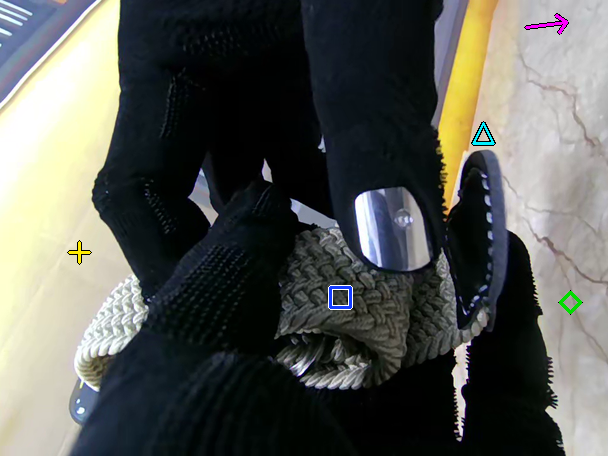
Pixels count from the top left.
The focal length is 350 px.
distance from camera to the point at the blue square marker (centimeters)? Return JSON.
{"answer_cm": 9.2}
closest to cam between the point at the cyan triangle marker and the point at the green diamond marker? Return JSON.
{"answer": "point at the green diamond marker"}
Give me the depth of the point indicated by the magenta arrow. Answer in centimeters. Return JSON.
{"answer_cm": 37.8}
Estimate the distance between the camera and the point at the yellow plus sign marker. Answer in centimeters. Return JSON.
{"answer_cm": 42.7}
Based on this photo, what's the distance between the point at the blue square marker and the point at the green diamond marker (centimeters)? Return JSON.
{"answer_cm": 24.2}
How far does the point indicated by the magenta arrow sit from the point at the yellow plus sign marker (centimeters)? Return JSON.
{"answer_cm": 62.6}
